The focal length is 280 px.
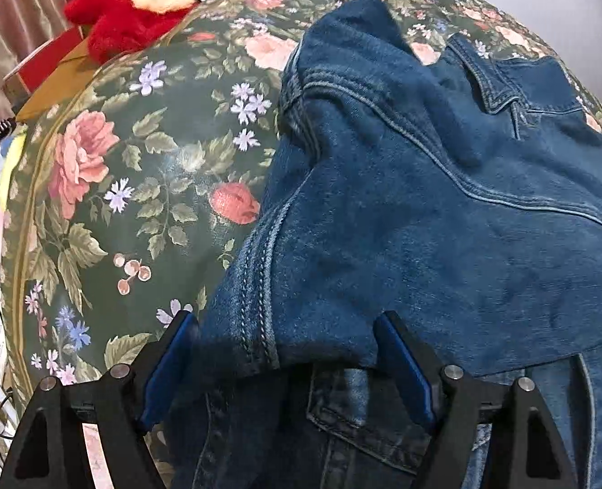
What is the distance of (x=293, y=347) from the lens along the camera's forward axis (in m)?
0.091

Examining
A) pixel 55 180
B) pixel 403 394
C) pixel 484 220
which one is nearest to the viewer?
pixel 403 394

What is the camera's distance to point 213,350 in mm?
93

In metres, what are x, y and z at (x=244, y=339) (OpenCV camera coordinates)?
(-0.019, 0.033, 0.090)

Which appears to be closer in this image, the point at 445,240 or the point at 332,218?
the point at 332,218

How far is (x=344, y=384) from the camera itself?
0.106 meters

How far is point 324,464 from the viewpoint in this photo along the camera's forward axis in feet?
0.279

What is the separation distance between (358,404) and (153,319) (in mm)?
96

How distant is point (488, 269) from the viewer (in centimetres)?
13.0

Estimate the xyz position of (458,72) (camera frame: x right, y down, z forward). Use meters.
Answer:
(0.149, -0.158, 0.191)

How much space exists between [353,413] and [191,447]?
0.074 metres

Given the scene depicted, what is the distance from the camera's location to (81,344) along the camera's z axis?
103mm

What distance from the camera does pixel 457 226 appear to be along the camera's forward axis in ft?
0.445

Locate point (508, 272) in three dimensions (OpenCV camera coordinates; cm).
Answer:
(12.2, 1.7, 12.9)

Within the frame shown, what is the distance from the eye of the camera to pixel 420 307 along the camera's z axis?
11.7cm

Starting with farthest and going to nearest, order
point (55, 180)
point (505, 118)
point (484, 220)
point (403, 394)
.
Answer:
point (505, 118) → point (484, 220) → point (55, 180) → point (403, 394)

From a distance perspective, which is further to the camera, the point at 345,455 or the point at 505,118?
the point at 505,118

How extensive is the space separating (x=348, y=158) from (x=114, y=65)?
180mm

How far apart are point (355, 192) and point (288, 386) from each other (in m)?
0.086

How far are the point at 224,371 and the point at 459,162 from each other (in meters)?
0.172

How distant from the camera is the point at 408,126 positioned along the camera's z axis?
0.129 meters

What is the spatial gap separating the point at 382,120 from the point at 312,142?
0.125 ft

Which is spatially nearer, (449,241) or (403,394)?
(403,394)
